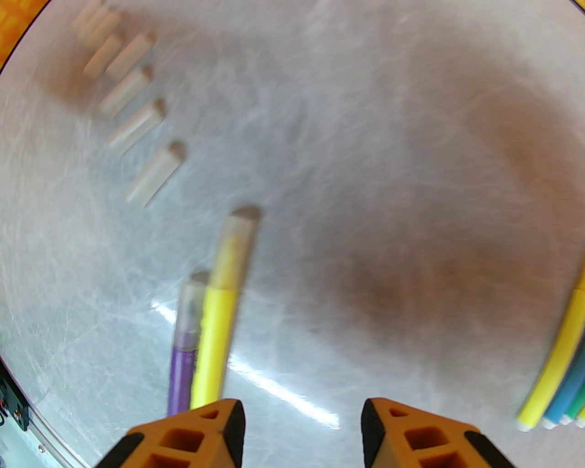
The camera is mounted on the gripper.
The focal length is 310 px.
1. quick check: the purple pen at pixel (189, 309) left or right of the tool tip
left
2. tcp to the purple pen at pixel (189, 309) along the approach axis, how far
[centimeters]
6.5 cm along the approach axis.
3. What horizontal-and-vertical displacement aligns the gripper with the yellow highlighter at pixel (238, 231) in centimeters?
The offset is 3.1 cm left and 2.4 cm up.
4. Would the gripper still be short of the yellow highlighter at pixel (238, 231) after advancing 10 cm in the direction it points? True or false?
false
